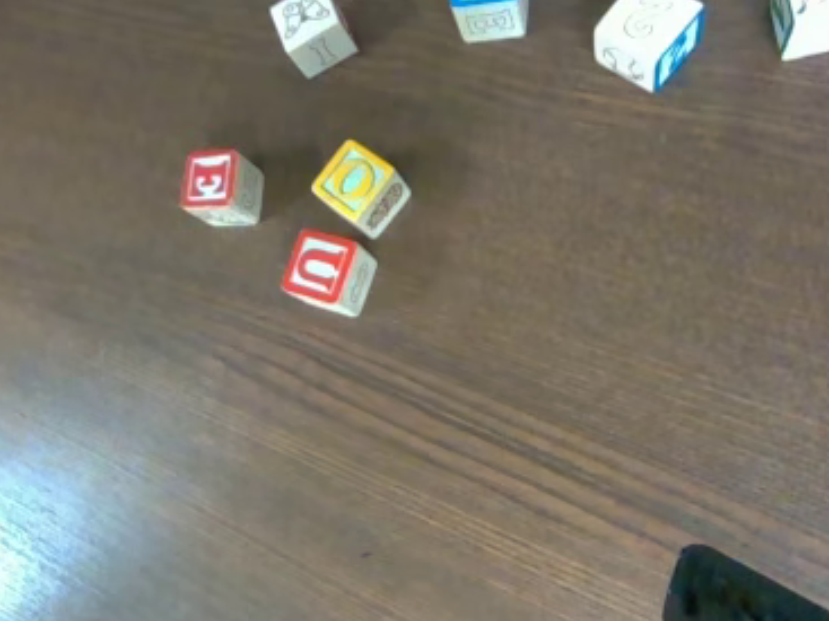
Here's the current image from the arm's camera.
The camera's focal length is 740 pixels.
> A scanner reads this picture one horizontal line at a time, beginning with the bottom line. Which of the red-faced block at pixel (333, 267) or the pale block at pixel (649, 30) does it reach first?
The red-faced block
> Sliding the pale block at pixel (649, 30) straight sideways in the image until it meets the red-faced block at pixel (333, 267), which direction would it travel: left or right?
Left
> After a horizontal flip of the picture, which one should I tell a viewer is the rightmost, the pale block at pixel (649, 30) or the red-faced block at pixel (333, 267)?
The red-faced block
